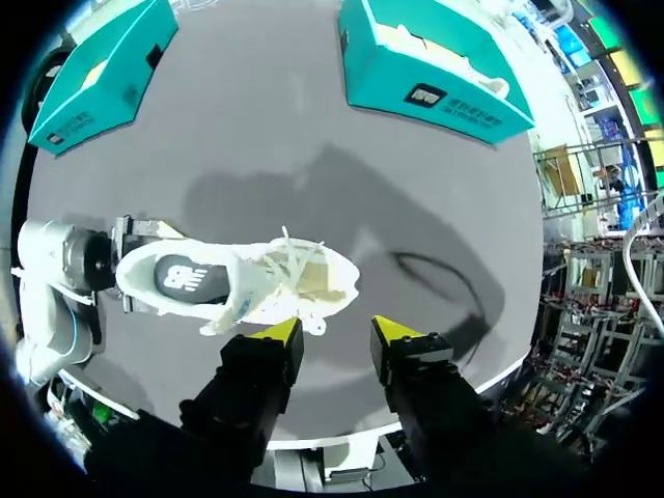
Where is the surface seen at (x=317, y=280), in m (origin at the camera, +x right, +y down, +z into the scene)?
(-0.022, 0.049, 0.255)

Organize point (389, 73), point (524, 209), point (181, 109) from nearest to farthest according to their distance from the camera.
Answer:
1. point (389, 73)
2. point (181, 109)
3. point (524, 209)

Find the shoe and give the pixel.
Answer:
(240, 279)

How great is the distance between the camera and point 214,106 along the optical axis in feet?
0.87

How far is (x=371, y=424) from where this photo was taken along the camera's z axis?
1.065ft

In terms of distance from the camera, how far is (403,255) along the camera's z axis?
33.3 cm

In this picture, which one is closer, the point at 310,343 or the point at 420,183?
the point at 310,343

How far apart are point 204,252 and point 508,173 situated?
0.64m

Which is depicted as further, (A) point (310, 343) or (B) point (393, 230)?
(B) point (393, 230)

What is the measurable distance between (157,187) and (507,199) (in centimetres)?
69.9

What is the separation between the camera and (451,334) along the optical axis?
360mm

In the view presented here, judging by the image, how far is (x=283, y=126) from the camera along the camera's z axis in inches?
11.48

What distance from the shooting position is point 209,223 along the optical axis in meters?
0.27

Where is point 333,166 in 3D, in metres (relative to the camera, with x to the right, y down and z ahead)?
(-0.005, -0.105, 0.308)

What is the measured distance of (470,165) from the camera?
371 mm

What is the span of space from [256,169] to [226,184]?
0.156ft

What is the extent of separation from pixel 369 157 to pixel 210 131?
25.3 cm

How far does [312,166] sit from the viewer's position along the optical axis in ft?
0.99
